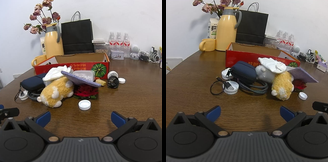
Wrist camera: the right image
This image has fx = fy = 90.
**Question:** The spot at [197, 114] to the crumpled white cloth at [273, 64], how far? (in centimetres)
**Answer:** About 23.5 cm

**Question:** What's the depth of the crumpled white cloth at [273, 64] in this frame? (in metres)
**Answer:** About 0.261 m

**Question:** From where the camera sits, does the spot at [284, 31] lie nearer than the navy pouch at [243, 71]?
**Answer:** Nope

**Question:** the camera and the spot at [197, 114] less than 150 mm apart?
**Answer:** Yep

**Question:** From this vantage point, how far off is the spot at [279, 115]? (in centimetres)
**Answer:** About 18.7 cm

